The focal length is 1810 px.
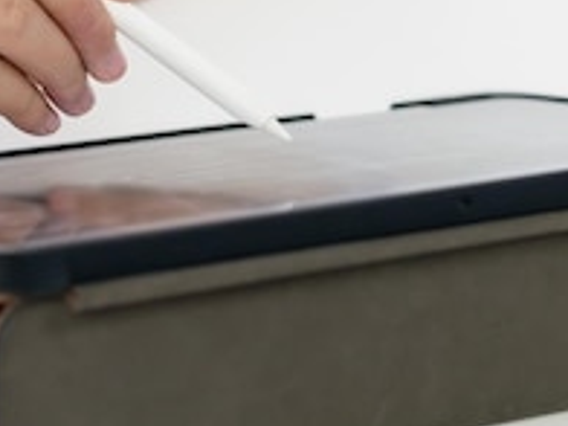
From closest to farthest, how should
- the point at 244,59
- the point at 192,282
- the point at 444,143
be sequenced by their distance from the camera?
the point at 192,282 → the point at 444,143 → the point at 244,59

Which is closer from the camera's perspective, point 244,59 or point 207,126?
point 207,126

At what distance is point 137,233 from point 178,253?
0.03 ft

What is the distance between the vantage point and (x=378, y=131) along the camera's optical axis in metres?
0.51

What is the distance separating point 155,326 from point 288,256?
3 cm

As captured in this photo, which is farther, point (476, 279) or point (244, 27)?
point (244, 27)

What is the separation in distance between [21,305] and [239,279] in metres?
0.05

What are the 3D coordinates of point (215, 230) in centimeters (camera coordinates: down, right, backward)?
(0, -1, -39)

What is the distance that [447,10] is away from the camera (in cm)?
71

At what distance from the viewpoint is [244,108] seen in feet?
1.67

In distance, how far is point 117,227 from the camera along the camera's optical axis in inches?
15.6

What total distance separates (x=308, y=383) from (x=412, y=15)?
0.31 m

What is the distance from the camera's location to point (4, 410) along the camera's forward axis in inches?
15.1

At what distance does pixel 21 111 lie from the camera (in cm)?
52

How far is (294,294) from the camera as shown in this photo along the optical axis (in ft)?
1.33

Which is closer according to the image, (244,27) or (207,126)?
(207,126)

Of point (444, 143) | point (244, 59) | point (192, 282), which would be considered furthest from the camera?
point (244, 59)

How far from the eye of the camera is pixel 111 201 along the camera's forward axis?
1.41 ft

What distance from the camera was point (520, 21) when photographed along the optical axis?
2.31 feet

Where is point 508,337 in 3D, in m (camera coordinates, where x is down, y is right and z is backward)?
(0.03, 0.05, -0.44)

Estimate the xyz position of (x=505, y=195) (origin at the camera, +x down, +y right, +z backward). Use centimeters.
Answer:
(0, 5, -42)

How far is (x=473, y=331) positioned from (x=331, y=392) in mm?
38
